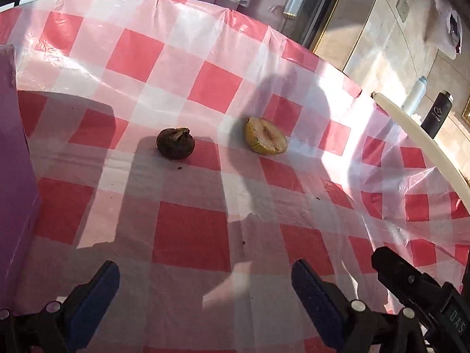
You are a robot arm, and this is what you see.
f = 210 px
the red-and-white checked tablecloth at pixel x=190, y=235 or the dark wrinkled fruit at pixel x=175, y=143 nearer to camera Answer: The nearer one is the red-and-white checked tablecloth.
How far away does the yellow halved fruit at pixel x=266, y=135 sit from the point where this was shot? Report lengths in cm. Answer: The camera is 26.1 centimeters from the yellow halved fruit at pixel x=266, y=135.
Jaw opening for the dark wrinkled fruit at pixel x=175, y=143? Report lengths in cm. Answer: I'd put it at 4.0 centimeters.
